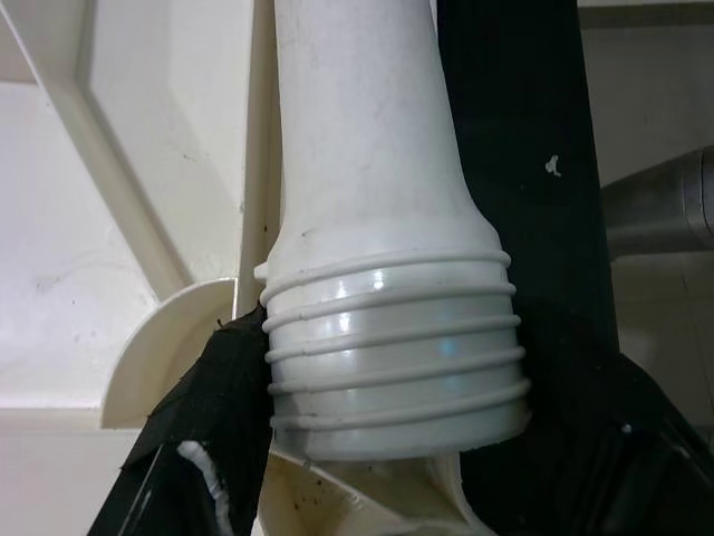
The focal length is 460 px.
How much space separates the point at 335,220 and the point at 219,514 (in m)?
0.05

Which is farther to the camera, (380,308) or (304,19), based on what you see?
(304,19)

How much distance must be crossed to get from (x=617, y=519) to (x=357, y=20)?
0.324ft

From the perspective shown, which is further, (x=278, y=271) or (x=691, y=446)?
(x=278, y=271)

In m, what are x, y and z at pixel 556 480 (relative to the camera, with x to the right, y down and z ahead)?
(0.031, 0.034, 0.072)

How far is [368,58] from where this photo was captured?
9.2cm

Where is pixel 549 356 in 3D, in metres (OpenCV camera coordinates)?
(0.031, 0.015, 0.075)

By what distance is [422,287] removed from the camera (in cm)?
7.3

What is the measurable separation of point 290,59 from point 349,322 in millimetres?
63

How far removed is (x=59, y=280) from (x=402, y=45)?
0.19 meters

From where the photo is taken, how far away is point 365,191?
8.2 centimetres

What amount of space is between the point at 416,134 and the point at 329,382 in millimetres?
49

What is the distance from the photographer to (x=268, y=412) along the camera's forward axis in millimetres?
84

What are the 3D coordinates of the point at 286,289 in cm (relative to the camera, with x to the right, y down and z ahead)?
(-1.4, 0.4, 8.3)

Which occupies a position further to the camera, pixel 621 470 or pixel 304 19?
pixel 304 19

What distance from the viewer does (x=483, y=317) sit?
0.07 metres

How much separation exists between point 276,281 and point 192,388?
0.91 inches

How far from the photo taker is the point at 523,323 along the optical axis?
8.3 centimetres

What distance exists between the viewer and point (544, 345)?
7.7 centimetres

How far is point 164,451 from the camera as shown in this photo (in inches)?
2.43

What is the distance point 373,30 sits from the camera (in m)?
0.09
